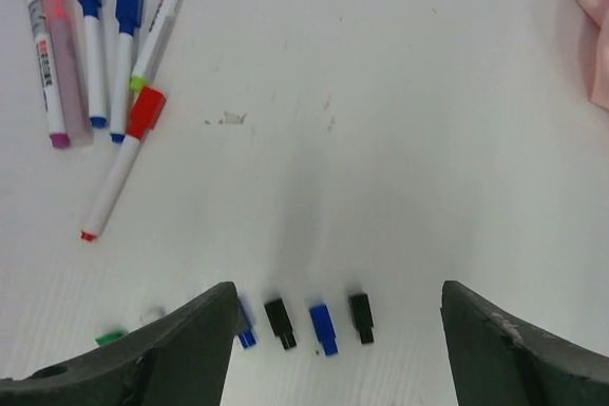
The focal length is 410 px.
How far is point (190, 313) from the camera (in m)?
0.11
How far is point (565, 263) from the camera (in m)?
0.30
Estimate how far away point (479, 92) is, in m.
0.31
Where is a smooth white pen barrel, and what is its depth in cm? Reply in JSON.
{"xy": [113, 185], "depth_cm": 25.9}
